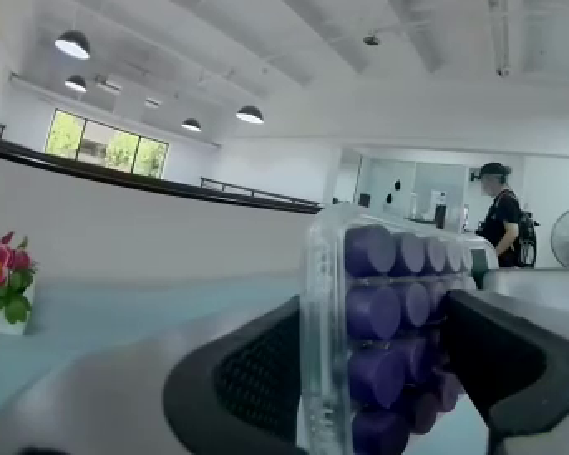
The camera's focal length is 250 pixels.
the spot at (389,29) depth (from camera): 2.12 meters
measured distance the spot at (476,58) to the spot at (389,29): 1.62 meters
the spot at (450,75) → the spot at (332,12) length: 2.12 meters
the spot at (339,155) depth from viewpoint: 4.69 meters
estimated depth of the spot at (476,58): 2.34 meters
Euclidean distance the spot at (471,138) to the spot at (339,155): 2.55 meters
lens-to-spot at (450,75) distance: 2.84 meters
